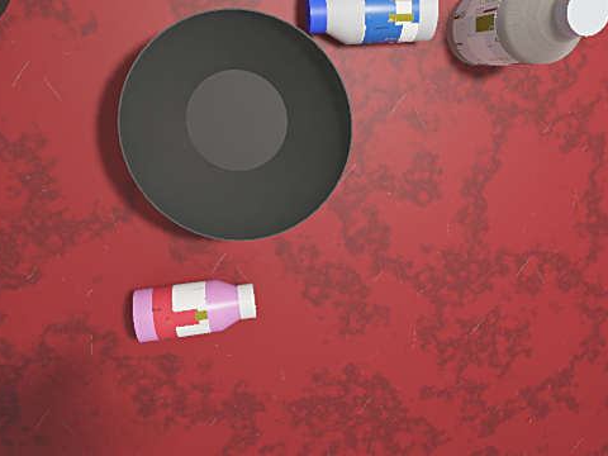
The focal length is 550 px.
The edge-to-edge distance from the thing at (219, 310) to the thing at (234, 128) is 7 centimeters.
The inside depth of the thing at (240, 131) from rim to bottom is 8 centimeters.
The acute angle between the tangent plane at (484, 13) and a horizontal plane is 90°.
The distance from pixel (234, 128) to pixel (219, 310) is 15 centimeters.
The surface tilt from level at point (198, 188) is 58°.
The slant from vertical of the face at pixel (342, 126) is 13°.
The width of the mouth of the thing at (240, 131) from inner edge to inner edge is 16 centimeters.
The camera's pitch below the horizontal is 73°.
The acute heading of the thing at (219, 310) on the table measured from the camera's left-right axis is 5°.
